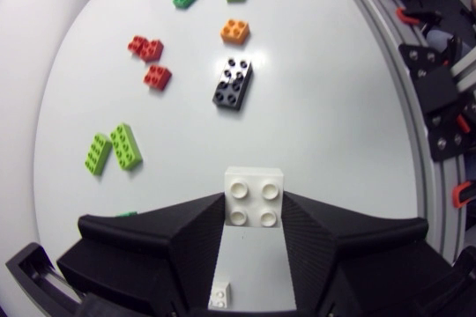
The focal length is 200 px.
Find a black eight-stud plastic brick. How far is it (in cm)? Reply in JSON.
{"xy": [232, 84], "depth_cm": 23.2}
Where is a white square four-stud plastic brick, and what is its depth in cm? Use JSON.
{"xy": [254, 198], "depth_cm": 10.3}
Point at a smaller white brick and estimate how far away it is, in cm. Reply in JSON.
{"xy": [219, 295], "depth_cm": 18.6}
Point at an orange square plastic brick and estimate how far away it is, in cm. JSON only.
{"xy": [234, 32], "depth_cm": 24.9}
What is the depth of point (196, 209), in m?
0.07
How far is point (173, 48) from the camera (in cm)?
28.2
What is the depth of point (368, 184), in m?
0.21
